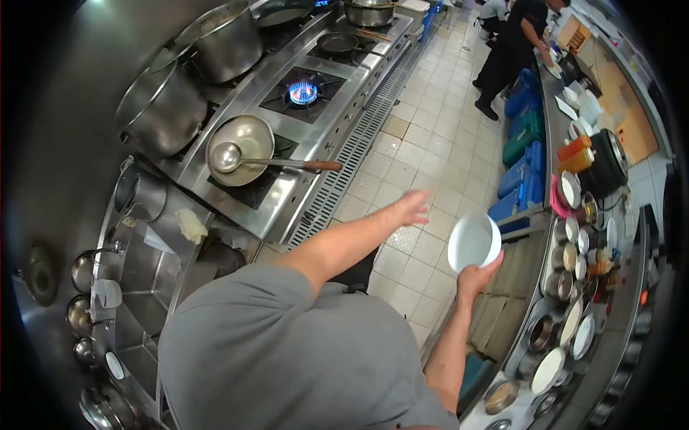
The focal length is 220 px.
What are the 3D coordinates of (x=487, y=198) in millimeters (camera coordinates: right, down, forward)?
(1250, -137, 1674)

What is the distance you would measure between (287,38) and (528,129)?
178.8 centimetres

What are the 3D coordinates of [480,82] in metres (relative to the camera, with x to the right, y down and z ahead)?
(1.585, -1.560, 1.901)

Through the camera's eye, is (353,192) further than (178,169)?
Yes

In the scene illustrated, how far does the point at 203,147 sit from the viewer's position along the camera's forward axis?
84.0 centimetres

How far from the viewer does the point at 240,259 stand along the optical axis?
4.874 ft

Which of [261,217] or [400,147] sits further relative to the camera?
[400,147]

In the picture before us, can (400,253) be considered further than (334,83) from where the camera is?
Yes

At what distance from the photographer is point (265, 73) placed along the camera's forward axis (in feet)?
2.999

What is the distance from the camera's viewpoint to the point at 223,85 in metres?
0.814

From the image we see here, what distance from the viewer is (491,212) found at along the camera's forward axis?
1530 millimetres

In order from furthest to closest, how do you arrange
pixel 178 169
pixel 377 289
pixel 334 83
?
pixel 377 289 → pixel 334 83 → pixel 178 169

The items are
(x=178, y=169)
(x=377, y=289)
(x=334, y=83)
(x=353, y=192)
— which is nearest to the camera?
(x=178, y=169)

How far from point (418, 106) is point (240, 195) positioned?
77.21 inches

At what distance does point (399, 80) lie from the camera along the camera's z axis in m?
2.062

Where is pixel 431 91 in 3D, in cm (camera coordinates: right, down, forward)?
(93.5, -135.8, 203.9)

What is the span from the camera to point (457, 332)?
1.364ft

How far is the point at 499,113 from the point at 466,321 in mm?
2546

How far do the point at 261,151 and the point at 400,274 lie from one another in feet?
4.076

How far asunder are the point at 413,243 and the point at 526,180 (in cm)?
94.3

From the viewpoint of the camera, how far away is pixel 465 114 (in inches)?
76.16

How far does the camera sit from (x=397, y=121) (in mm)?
1894

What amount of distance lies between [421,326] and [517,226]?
39.54 inches
